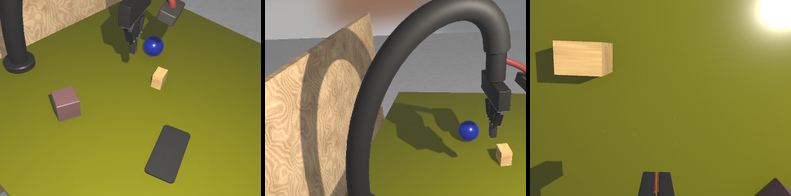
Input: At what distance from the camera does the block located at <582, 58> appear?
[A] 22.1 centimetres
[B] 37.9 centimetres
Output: A
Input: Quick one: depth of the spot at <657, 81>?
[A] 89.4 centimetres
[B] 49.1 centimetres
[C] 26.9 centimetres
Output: C
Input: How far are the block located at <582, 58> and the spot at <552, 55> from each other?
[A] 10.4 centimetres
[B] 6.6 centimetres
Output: B
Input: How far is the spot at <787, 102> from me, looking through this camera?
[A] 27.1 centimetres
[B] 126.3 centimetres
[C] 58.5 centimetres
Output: A
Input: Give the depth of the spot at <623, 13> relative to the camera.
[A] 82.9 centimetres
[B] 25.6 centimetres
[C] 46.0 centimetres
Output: B
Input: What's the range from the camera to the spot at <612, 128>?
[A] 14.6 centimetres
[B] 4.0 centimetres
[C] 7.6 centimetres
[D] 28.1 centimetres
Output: D
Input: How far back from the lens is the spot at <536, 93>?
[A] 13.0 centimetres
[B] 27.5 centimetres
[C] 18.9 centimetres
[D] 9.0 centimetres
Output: B
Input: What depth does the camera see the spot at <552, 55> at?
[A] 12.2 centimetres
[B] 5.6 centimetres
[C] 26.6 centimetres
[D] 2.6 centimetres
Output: C
